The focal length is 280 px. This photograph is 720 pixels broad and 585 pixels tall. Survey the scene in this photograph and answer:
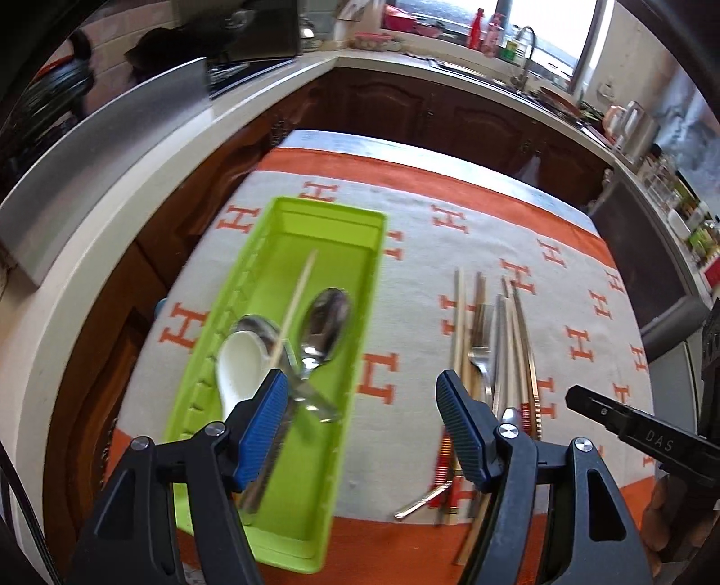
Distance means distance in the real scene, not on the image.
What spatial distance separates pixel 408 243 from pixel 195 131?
0.303m

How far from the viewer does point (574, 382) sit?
0.771 feet

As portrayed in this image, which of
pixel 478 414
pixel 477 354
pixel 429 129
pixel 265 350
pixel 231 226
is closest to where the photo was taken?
pixel 478 414

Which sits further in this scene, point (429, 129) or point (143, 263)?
point (429, 129)

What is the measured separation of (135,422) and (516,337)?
0.383 metres

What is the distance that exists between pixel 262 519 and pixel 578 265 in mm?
518

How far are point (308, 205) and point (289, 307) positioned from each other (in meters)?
0.109

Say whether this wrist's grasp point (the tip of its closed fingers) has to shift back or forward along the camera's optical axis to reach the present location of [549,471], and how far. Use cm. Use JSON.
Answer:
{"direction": "back", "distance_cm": 7.3}

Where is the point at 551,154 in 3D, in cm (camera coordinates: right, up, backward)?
(70.6, 55.1, -71.6)

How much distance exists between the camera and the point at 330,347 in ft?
0.696

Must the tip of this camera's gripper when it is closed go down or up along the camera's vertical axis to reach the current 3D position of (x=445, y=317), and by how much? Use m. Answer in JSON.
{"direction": "up", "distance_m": 0.023}

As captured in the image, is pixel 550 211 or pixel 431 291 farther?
pixel 550 211

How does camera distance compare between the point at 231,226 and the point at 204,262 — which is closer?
the point at 204,262

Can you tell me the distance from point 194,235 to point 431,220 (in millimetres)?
329

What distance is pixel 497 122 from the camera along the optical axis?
2.282 feet

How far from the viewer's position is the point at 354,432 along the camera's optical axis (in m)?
0.199

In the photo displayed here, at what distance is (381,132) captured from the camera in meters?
0.829

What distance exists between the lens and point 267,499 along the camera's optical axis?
16.1cm

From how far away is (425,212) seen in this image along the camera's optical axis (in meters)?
0.341

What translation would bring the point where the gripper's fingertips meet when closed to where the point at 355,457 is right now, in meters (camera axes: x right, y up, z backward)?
(-0.002, -0.081, -0.058)

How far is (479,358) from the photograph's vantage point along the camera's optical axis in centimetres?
23.8

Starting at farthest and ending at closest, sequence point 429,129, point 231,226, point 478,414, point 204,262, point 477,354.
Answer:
point 429,129 > point 231,226 > point 204,262 > point 477,354 > point 478,414

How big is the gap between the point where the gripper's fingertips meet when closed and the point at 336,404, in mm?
87

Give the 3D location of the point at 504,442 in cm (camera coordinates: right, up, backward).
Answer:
(4.4, -4.1, -6.7)

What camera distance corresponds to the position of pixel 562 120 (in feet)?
2.082

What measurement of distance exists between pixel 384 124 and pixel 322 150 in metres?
0.564

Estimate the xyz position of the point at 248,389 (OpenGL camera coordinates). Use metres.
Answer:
(-0.083, -0.064, -0.190)
